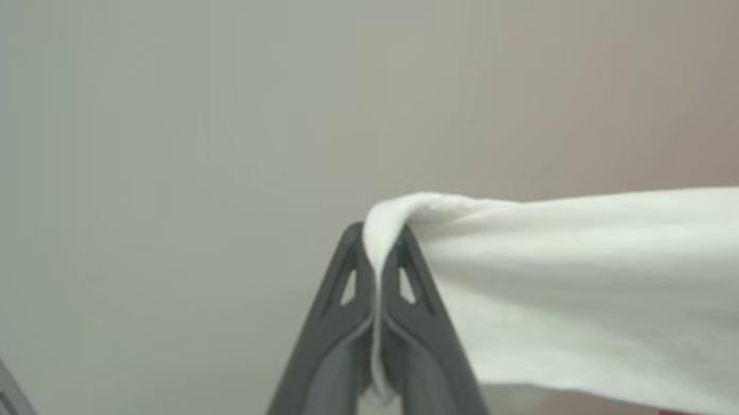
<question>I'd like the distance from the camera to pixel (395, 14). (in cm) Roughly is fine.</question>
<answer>Depth: 31cm.</answer>
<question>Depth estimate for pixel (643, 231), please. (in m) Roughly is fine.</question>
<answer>Pixel (643, 231) sits about 0.12m away.</answer>
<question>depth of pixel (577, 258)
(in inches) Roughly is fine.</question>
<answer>It's roughly 5in from the lens.</answer>
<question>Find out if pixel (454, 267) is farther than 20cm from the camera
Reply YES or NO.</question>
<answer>NO</answer>
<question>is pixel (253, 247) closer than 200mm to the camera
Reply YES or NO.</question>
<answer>NO</answer>
